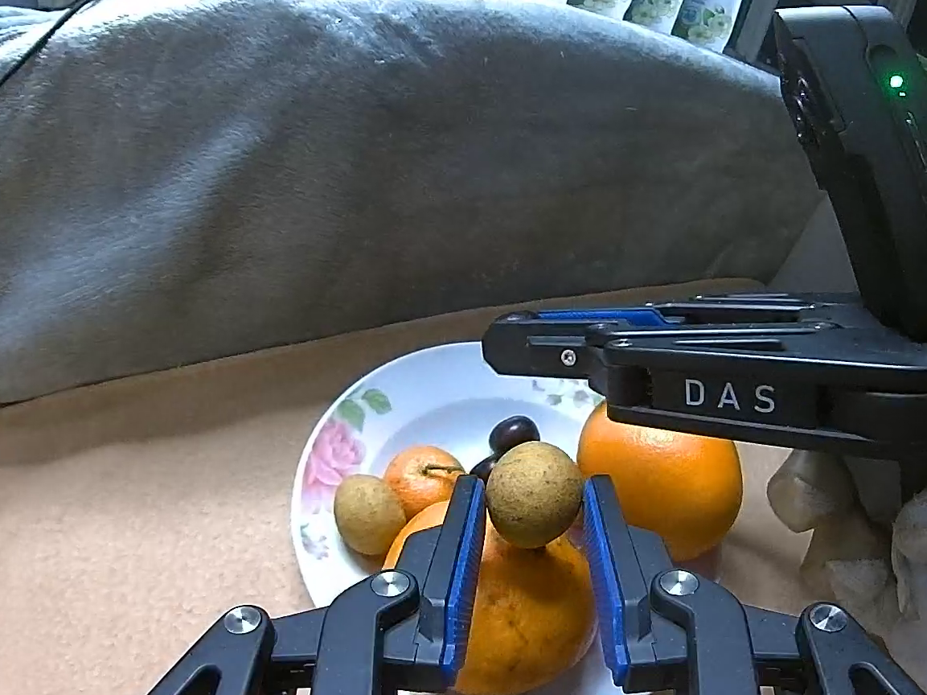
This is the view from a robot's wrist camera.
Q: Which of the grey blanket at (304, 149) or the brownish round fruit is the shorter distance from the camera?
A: The brownish round fruit.
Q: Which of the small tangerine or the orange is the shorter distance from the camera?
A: The orange.
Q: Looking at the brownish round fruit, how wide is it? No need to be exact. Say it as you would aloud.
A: One inch.
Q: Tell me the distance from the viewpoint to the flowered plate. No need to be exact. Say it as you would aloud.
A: Eight inches.
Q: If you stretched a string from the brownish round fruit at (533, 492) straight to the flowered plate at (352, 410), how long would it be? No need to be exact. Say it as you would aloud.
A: Five inches.
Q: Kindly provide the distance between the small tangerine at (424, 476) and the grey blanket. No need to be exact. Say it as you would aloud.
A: Five inches.
